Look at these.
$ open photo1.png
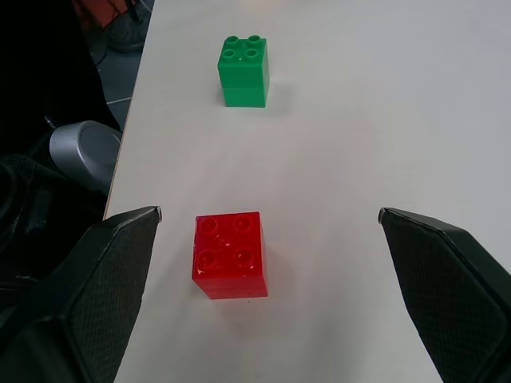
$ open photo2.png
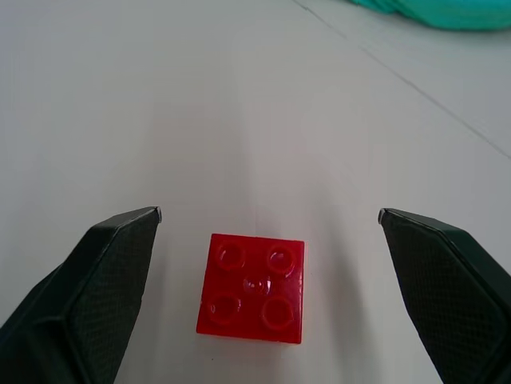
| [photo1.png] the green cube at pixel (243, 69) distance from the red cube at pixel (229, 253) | 13.1 cm. |
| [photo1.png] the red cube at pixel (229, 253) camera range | 13.6 cm. |
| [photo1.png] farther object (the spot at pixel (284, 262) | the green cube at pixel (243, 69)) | The green cube at pixel (243, 69). |
